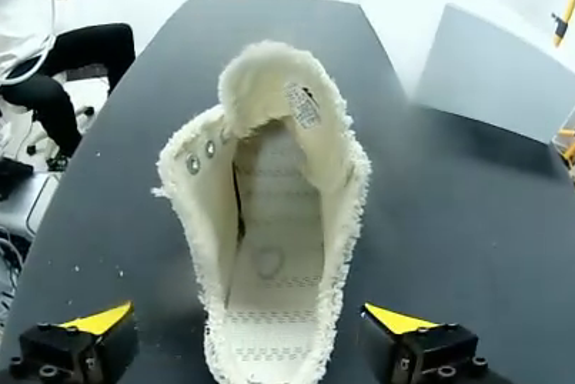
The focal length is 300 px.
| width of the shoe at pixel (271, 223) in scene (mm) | 89 |
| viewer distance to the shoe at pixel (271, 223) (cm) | 22.1 |
